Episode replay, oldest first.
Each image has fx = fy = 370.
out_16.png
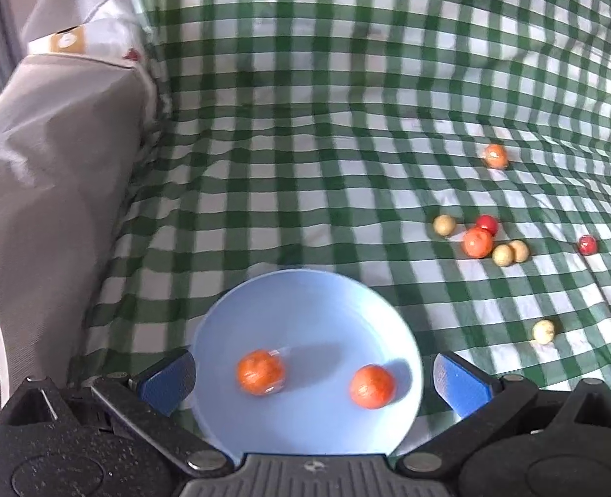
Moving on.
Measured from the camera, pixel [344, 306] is 34.5 centimetres away.
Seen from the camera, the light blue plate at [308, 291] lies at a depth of 34.8 centimetres.
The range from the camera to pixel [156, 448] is 6.1 centimetres.
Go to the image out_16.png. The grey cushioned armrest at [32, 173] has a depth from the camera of 24.9 centimetres.
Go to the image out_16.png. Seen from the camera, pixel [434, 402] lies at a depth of 29.6 centimetres.
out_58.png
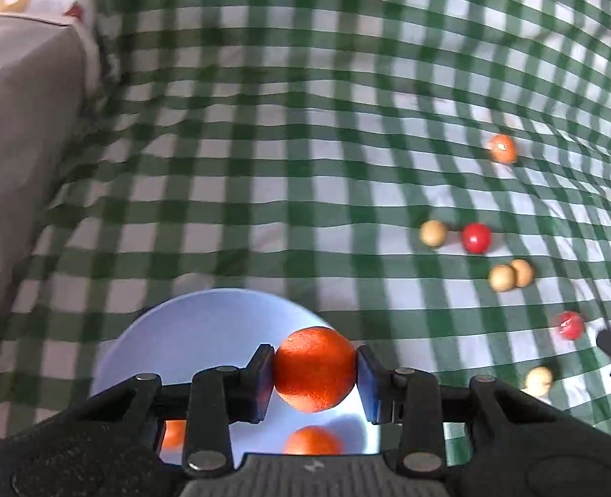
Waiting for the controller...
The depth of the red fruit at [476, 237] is 33.7 centimetres.
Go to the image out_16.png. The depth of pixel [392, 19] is 49.4 centimetres.
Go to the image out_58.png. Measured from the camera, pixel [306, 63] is 45.2 centimetres away.
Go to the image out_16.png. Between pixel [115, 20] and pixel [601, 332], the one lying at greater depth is pixel [115, 20].
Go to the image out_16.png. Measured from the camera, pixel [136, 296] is 33.7 centimetres away.
